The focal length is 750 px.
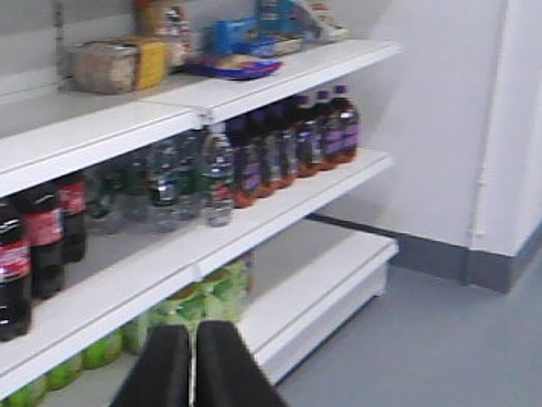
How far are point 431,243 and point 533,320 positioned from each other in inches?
14.19

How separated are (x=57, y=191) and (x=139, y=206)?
0.348m

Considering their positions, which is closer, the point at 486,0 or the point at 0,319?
the point at 0,319

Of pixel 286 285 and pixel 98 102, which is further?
pixel 286 285

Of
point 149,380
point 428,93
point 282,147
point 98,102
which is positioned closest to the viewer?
point 149,380

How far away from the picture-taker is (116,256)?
1392mm

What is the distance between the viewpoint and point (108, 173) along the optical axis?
1.511m

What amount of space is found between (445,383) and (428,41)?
0.922 metres

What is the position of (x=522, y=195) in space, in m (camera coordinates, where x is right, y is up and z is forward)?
(0.700, 0.022, 2.213)

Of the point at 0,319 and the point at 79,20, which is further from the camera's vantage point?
the point at 79,20

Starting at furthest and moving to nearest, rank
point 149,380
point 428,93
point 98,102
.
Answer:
point 428,93 > point 98,102 > point 149,380

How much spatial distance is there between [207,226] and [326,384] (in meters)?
0.556

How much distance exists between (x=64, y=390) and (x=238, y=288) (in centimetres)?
46.0

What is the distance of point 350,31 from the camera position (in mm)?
2219

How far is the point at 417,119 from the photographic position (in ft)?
7.407

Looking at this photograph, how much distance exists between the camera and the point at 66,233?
1287mm

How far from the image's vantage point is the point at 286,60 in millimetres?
1748

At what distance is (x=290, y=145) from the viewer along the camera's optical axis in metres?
1.796

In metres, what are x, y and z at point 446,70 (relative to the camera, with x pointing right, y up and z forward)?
(0.486, 0.369, 2.164)

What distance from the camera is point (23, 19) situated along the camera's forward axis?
134.4 centimetres

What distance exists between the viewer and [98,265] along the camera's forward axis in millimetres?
1355

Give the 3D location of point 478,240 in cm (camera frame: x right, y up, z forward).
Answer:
(59.3, -10.4, 225.6)

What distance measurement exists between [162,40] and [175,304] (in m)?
0.528
